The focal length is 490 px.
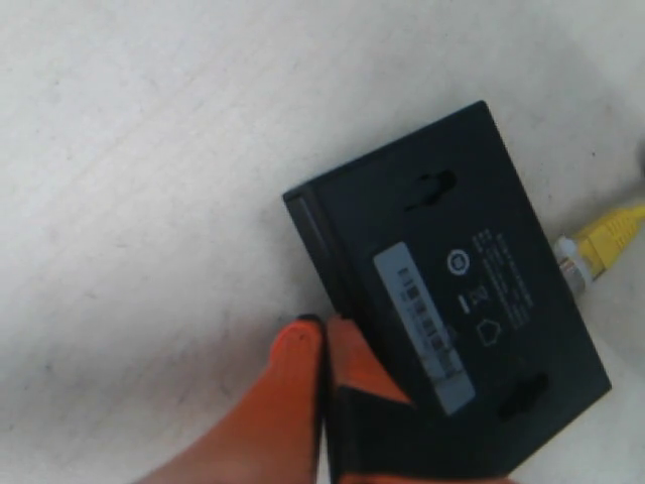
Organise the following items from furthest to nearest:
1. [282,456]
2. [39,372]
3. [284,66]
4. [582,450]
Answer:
1. [582,450]
2. [284,66]
3. [39,372]
4. [282,456]

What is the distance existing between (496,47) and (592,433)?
0.120 meters

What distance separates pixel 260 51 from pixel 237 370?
0.256ft

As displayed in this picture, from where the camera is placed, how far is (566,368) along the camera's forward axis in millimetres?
121

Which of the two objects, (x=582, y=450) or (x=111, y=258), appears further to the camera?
(x=582, y=450)

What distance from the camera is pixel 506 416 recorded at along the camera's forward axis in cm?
11.6

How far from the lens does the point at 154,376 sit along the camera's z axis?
0.366 feet

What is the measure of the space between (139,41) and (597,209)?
142 mm

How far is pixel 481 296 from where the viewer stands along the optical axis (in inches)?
4.45

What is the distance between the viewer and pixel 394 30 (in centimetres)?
13.7

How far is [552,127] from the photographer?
154 mm

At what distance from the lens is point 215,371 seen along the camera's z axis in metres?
0.116

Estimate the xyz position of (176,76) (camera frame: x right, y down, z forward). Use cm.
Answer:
(-3.4, -3.4, 11.8)

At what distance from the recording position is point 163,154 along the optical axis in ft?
0.380

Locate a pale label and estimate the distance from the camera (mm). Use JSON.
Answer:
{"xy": [423, 317], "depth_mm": 108}

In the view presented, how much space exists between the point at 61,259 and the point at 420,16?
11.1 cm

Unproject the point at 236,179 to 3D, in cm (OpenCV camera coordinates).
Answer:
(-2.1, -1.0, 12.1)

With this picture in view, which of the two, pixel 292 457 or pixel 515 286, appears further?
pixel 515 286
